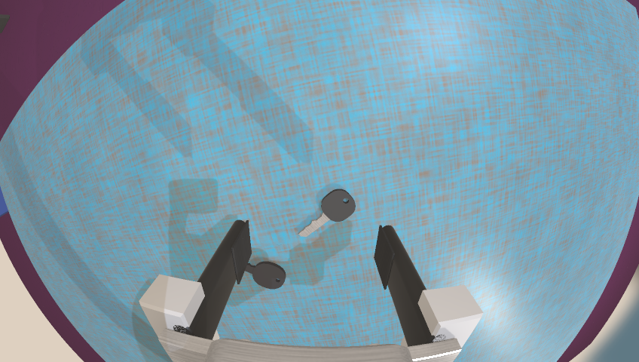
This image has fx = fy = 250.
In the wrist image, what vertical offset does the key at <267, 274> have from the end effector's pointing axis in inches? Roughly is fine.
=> down: 2 inches
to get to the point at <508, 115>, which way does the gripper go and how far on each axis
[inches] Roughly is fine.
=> right: 6 inches / up: 3 inches / forward: 1 inch
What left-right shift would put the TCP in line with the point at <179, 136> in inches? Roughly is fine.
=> left: 4 inches
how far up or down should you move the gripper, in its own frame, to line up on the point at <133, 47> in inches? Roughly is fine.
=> up: 5 inches
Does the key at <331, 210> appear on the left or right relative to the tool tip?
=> right
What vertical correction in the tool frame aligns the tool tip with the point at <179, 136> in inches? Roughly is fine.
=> up: 2 inches
